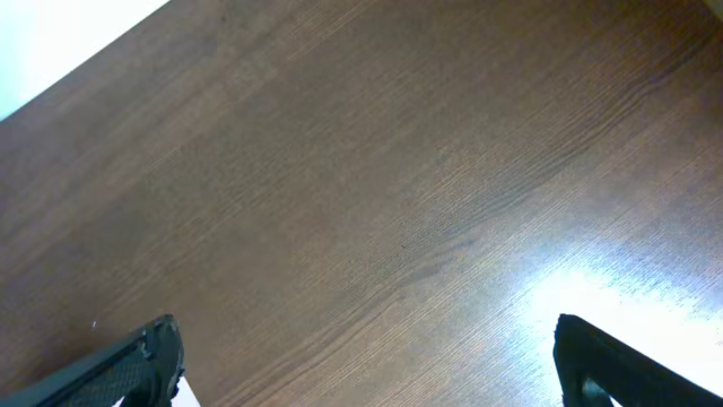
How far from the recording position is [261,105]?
40.2cm

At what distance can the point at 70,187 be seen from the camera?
0.394 meters

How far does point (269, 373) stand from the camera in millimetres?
373

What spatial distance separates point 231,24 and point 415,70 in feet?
0.704

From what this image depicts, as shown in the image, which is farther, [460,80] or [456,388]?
[460,80]

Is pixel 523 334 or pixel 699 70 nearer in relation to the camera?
pixel 523 334

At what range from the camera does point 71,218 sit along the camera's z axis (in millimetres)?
391

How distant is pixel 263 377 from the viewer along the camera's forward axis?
37.3cm

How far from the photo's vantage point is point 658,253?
0.382 metres

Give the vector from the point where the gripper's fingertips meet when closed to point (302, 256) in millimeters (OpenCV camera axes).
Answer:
(-59, 22, 290)

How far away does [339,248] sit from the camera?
1.264 feet

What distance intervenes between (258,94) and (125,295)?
256 mm

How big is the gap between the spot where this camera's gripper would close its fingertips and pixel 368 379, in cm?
31.3

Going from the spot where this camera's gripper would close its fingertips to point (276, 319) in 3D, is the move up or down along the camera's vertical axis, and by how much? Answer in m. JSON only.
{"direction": "down", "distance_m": 0.086}

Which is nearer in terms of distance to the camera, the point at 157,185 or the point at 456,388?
the point at 456,388

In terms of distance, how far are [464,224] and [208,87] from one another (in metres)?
0.317

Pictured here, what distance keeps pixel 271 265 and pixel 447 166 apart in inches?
8.42

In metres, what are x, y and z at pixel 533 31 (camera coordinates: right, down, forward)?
(0.197, -0.192, 0.409)

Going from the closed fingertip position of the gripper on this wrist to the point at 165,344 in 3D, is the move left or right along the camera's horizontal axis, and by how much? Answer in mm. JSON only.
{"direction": "left", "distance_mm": 46}

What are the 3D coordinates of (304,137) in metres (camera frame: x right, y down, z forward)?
(-0.058, -0.070, 0.398)

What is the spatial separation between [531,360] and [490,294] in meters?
0.077

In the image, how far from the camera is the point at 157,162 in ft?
1.301

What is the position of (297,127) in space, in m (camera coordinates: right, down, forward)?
(-0.066, -0.081, 0.399)

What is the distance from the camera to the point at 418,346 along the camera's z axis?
375 mm

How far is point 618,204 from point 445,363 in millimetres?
249
